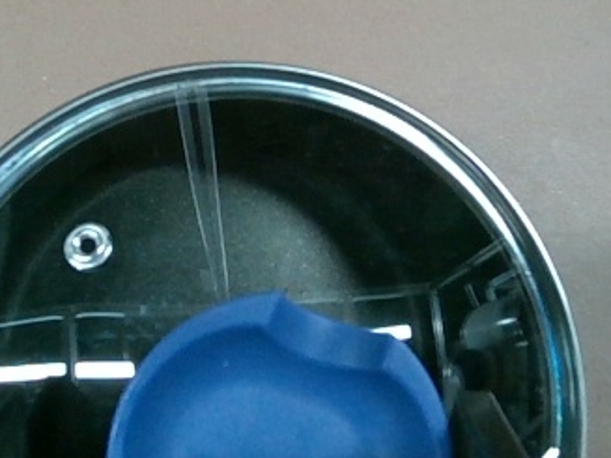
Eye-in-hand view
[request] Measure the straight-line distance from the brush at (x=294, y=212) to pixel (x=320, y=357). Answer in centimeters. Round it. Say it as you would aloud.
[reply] Not in the image
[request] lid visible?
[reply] Yes
